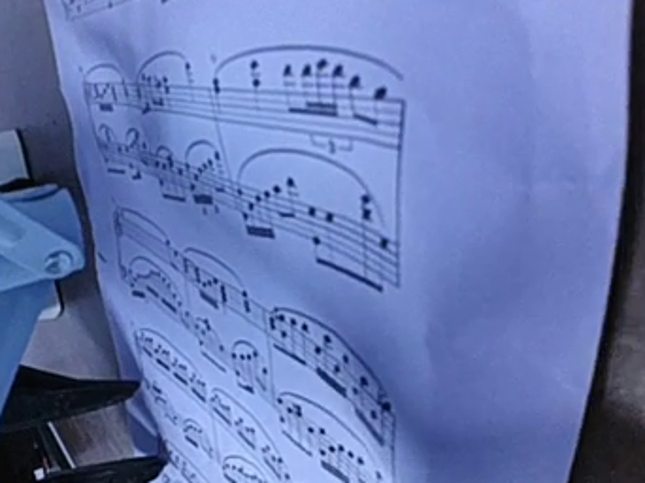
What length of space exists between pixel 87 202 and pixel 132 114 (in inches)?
2.96

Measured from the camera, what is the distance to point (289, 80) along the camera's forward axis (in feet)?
0.349

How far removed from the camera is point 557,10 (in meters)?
0.064

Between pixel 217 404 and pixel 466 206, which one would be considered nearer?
pixel 466 206

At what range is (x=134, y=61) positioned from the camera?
6.07 inches

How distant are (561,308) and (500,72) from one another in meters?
0.029

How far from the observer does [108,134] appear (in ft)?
0.606

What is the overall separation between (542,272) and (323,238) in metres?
0.043

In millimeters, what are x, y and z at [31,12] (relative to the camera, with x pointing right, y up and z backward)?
(-128, 101, -249)

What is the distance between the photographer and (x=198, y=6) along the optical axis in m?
0.124

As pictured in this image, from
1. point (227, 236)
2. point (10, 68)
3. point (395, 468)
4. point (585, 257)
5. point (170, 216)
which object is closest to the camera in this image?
point (585, 257)

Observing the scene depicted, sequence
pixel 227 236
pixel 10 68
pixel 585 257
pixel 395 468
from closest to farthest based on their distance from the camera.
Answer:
1. pixel 585 257
2. pixel 395 468
3. pixel 227 236
4. pixel 10 68

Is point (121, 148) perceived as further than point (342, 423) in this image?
Yes

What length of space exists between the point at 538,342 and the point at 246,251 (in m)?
0.069

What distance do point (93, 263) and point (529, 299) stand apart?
0.207 m

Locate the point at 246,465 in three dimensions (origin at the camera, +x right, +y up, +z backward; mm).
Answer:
(-21, -60, -165)

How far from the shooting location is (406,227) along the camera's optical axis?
0.092 meters

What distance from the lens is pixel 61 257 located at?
0.136 meters

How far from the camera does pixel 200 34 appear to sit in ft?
0.411

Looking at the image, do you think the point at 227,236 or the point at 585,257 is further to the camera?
the point at 227,236

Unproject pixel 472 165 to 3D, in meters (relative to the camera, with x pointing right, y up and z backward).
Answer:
(0.019, 0.010, -0.080)

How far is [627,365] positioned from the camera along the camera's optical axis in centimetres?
6.8

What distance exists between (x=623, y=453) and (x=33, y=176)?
313 mm
